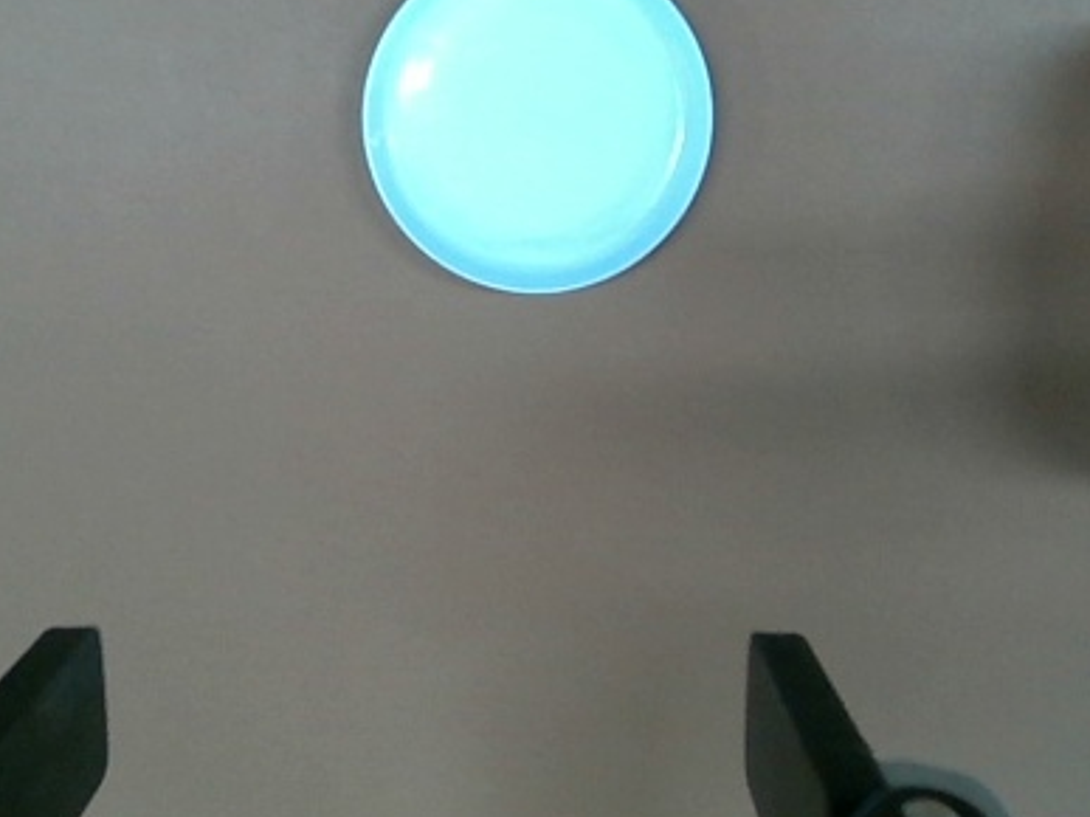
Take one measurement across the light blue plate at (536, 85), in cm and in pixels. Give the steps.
True size: about 18.5 cm
Edge pixels: (364, 116), (711, 116)
Size in pixels = 711 - 364 = 347 px
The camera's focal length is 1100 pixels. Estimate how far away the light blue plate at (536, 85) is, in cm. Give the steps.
Distance from the camera = focal length * true size / size in pixels = 1100 * 18.5 / 347 = 58.6 cm
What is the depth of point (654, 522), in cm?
62.8
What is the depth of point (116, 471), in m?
0.626
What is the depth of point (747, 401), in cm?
61.9
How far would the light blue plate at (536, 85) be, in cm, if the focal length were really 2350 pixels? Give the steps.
Distance from the camera = focal length * true size / size in pixels = 2350 * 18.5 / 347 = 125.3 cm
